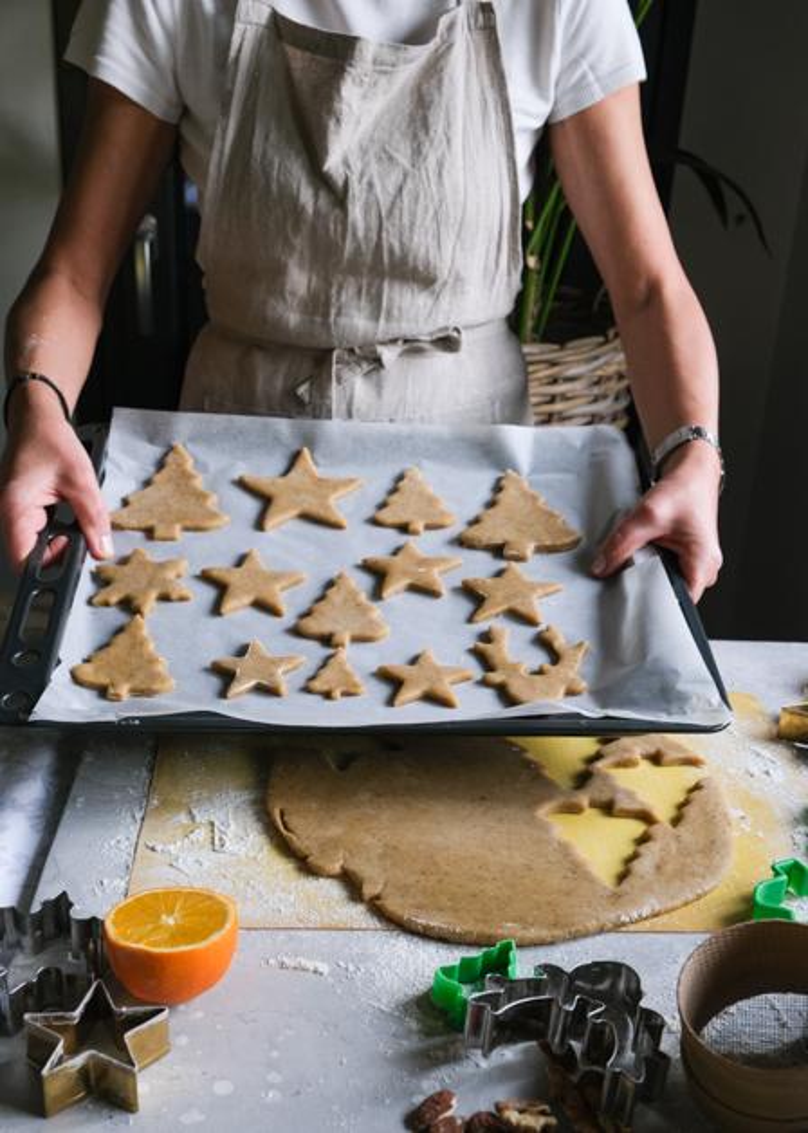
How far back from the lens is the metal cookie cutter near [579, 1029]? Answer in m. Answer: 1.02
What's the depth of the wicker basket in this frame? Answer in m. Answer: 1.89
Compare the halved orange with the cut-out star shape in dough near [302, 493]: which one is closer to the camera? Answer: halved orange
